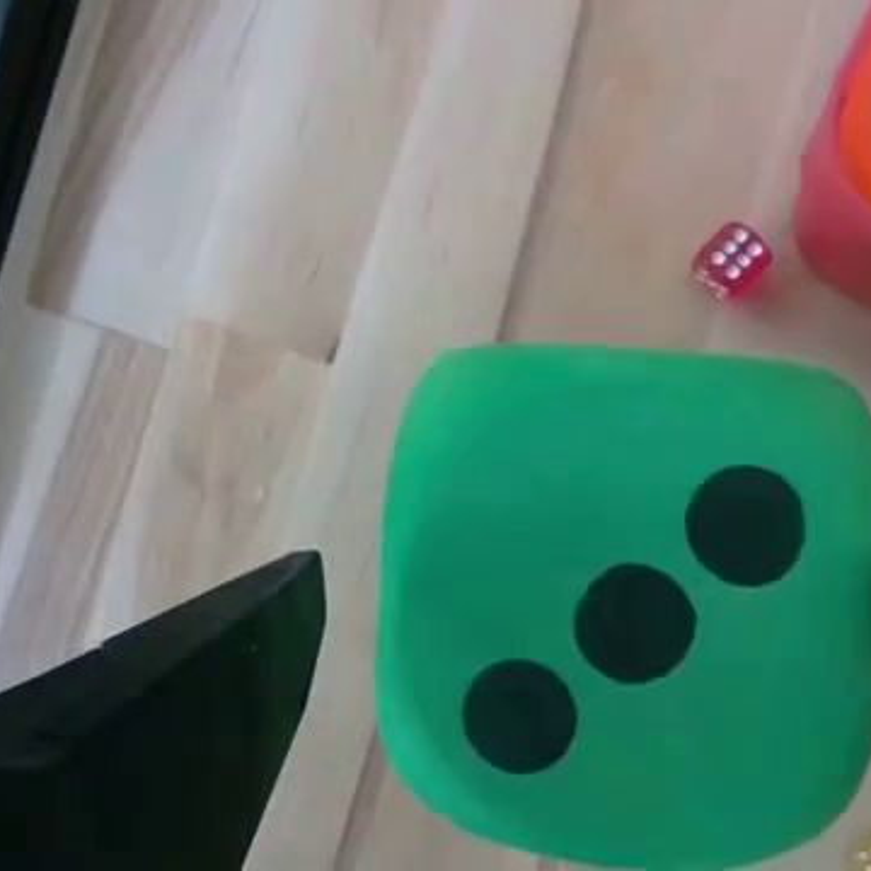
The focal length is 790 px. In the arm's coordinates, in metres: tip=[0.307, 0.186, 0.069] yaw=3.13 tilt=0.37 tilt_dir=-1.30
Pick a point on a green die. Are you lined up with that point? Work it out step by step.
Green die: pixel (639, 494)
Spot straight below the gripper: (609, 575)
Error right in the image: about 0.005 m
Error up in the image: about 0.012 m
Image right, in the arm's axes = (cos(yaw), sin(yaw)) = (cos(3.13), sin(3.13)) = (-1.000, 0.012)
Image up, in the arm's axes = (-sin(yaw), cos(yaw)) = (-0.012, -1.000)
Move = error right * image right + error up * image up = 0.005 * (-1.000, 0.012) + 0.012 * (-0.012, -1.000) = (-0.005, -0.012) m
Goal = tip + move = (0.307, 0.186) + (-0.005, -0.012) = (0.302, 0.174) m
Length of the move = sqrt((-0.005)^2 + (-0.012)^2) = 0.013 m
Lined up (within 0.02 m)? 0.013 < 0.02, so yes
